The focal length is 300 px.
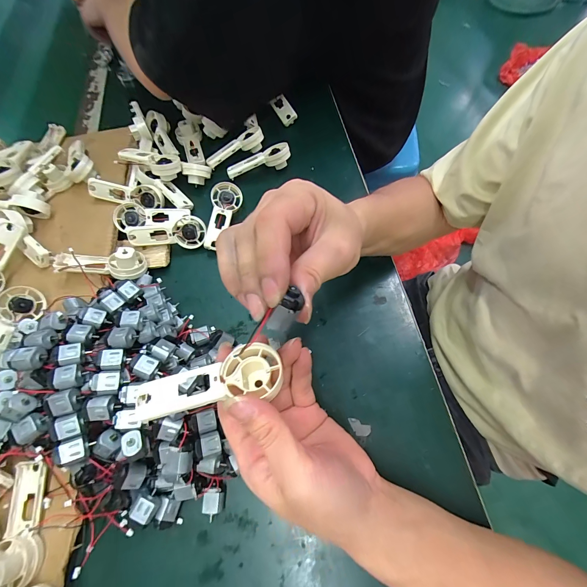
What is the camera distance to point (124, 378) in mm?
267

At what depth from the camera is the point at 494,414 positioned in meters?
0.319

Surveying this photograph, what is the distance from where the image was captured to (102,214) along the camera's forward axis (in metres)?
0.394

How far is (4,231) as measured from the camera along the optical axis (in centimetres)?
33.6

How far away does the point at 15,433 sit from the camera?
0.791ft

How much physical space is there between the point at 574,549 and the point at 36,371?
117.9 cm

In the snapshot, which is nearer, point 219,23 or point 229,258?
point 229,258

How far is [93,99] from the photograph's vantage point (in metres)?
0.530

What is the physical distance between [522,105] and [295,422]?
344mm

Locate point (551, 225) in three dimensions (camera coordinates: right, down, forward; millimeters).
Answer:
(197, -52, 227)

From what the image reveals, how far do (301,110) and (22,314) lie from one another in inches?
18.13

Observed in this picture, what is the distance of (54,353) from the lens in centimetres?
25.7

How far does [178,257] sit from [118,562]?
307 millimetres

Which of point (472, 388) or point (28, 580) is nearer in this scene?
point (28, 580)

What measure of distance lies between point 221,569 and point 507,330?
13.84 inches

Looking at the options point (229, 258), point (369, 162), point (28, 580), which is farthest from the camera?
point (369, 162)

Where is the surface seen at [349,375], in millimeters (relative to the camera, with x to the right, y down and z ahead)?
(59, 87, 315)

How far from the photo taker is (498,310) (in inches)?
13.01

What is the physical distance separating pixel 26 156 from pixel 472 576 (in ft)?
2.159

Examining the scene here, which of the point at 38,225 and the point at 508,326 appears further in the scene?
the point at 38,225

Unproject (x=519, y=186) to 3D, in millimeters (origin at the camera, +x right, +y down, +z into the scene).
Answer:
(210, -99, 278)

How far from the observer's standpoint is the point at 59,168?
410 mm

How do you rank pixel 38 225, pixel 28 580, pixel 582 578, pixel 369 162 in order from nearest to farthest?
pixel 582 578 → pixel 28 580 → pixel 38 225 → pixel 369 162
